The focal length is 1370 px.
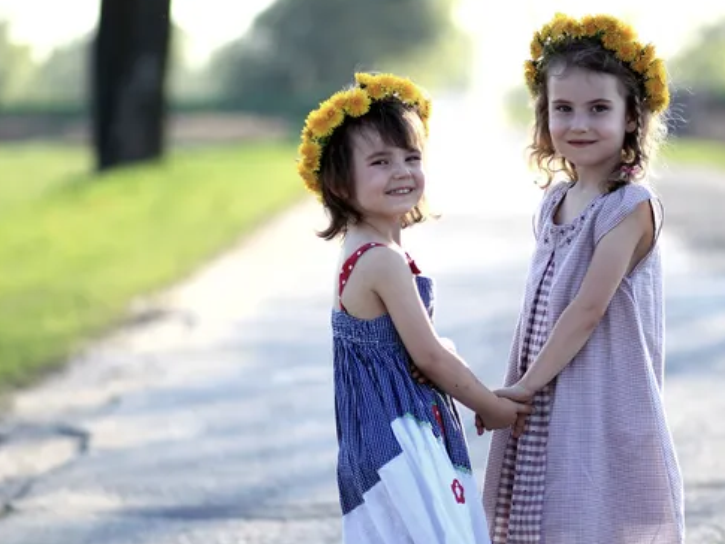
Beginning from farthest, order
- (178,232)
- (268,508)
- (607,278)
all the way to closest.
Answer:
(178,232)
(268,508)
(607,278)

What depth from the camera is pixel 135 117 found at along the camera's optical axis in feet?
70.9

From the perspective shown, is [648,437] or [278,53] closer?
[648,437]

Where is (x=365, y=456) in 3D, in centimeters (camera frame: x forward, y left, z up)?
(307, -1, -41)

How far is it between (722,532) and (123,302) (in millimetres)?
5606

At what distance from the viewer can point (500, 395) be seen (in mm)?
3240

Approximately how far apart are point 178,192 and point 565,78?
49.3 feet

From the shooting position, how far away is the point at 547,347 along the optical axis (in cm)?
322

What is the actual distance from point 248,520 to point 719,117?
42.4m

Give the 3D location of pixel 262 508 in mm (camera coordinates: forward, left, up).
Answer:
(4567, 333, -788)

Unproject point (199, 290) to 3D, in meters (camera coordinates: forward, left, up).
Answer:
(10.04, 1.19, -0.14)

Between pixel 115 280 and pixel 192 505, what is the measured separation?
5.60 meters

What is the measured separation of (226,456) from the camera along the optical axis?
17.4 feet

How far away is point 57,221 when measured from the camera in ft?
49.0

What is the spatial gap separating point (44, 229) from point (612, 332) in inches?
460

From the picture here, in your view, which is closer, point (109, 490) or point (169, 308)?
point (109, 490)

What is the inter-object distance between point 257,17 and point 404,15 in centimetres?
813

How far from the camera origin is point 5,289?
9.89 meters

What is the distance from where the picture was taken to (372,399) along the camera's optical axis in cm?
309

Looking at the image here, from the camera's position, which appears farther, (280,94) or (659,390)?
(280,94)

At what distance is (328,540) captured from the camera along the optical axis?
4211 millimetres

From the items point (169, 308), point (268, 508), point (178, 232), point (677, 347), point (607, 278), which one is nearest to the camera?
point (607, 278)

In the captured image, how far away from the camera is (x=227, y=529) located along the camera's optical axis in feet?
14.3
